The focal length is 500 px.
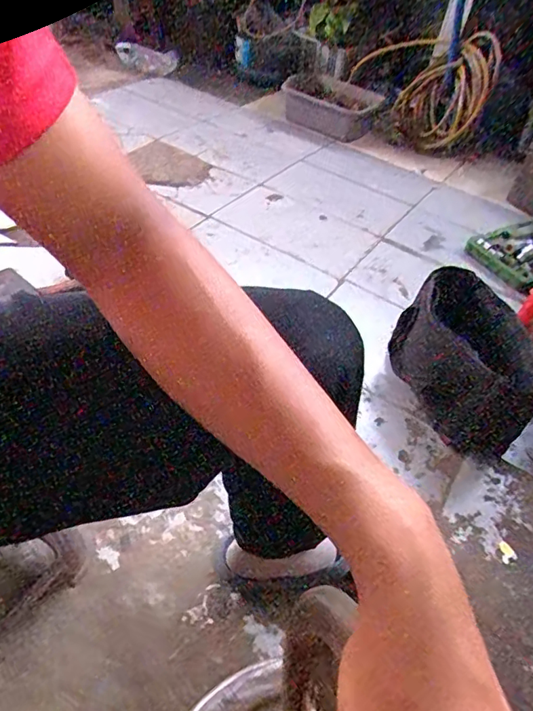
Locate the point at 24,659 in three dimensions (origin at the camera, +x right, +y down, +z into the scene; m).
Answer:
(-0.294, 0.370, 0.609)

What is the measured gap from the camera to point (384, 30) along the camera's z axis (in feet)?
6.011

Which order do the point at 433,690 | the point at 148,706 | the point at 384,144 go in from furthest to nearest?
the point at 384,144
the point at 148,706
the point at 433,690

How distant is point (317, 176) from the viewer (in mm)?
1561

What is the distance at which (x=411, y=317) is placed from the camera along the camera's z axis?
0.952m

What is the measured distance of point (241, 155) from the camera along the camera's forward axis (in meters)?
1.584

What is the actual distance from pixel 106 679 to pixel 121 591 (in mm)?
101

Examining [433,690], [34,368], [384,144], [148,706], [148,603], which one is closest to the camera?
[433,690]

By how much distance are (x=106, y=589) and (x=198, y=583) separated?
0.404 feet

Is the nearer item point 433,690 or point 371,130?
point 433,690

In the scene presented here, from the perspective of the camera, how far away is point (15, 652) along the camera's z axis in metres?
0.611

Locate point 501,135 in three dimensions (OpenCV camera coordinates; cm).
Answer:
(82.5, -77.3, 175.7)

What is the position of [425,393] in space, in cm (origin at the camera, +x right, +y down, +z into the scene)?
(31.2, 7.5, 98.2)

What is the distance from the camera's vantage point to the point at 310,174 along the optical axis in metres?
1.545

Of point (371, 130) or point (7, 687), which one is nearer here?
point (7, 687)

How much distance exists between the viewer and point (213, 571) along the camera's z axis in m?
0.700

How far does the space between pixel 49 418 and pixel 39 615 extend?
1.276 feet

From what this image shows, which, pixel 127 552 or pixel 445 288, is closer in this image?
pixel 127 552

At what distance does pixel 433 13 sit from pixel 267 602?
1.906 m

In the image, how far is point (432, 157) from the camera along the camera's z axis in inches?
66.86

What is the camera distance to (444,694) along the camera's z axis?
0.198 m

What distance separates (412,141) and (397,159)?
3.39 inches

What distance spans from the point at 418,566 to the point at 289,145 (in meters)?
1.626
